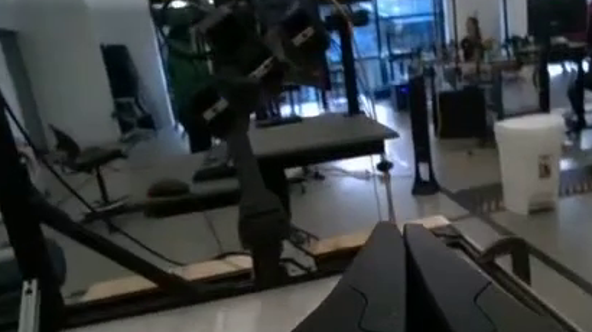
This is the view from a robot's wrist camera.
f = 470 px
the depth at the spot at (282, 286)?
86 cm
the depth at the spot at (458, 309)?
6 cm
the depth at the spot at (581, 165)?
380 cm
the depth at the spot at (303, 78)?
58 cm
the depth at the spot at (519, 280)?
72 cm
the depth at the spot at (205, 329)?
77 cm
